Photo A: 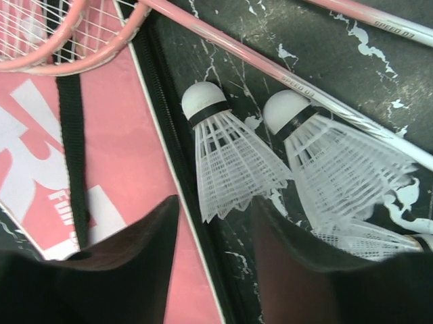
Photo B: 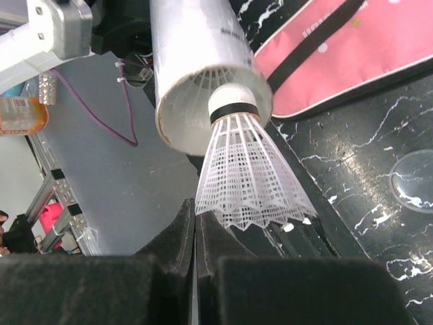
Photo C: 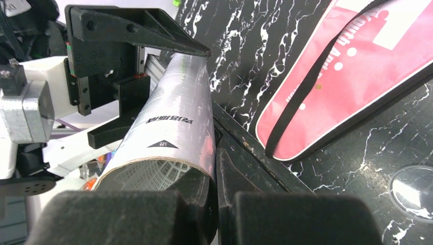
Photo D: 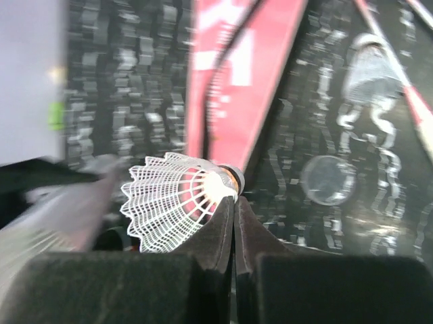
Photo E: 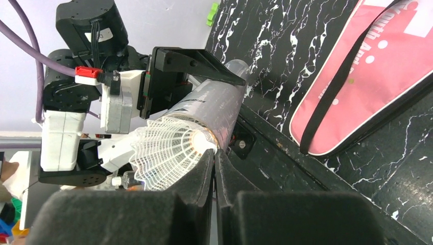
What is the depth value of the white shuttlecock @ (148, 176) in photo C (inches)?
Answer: 5.3 in.
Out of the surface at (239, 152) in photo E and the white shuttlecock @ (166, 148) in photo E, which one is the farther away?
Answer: The surface at (239, 152) in photo E.
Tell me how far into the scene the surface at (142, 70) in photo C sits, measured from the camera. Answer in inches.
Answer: 10.9 in.
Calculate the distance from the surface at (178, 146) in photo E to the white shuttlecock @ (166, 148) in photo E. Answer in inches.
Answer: 0.4 in.
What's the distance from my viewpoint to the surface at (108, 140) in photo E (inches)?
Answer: 19.2 in.
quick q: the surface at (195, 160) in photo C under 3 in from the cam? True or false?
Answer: False.
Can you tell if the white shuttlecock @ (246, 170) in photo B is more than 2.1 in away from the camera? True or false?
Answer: True.
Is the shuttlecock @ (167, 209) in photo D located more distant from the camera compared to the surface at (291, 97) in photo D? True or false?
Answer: False.
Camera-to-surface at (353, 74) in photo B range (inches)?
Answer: 12.8 in.
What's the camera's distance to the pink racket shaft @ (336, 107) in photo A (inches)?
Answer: 6.1 in.
